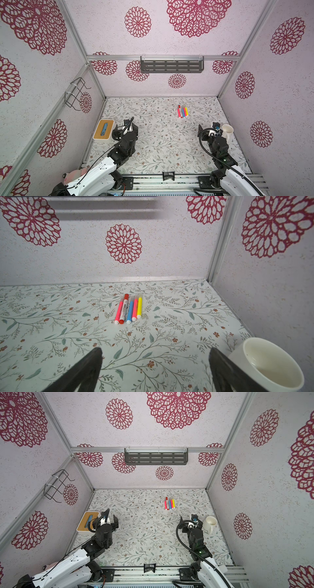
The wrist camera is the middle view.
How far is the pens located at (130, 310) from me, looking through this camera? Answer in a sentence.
It's about 395 millimetres away.

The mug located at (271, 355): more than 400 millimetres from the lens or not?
No.

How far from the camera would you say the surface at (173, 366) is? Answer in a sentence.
That's 266 millimetres.

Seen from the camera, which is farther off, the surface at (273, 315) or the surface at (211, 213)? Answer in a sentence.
The farther one is the surface at (211, 213).

